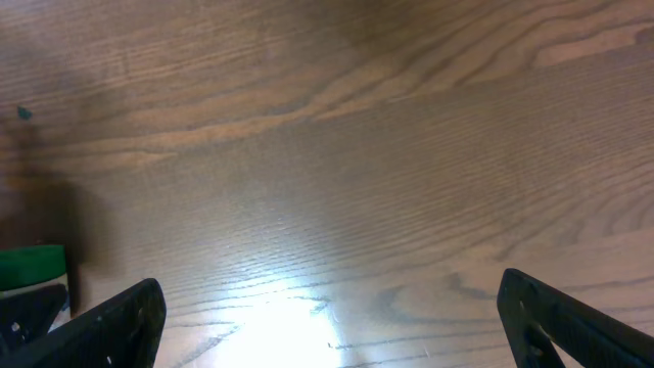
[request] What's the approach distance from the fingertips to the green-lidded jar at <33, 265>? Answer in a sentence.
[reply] Measured along the approach axis, the fingertips are short of the green-lidded jar at <33, 265> by 6.0 inches.
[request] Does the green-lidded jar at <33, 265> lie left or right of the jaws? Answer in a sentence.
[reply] From the hand's current position, the green-lidded jar at <33, 265> is to the left.
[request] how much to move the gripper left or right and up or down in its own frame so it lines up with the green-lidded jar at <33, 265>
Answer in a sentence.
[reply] The sideways and vertical offset from the gripper's axis to the green-lidded jar at <33, 265> is 9.9 inches left and 4.4 inches down.
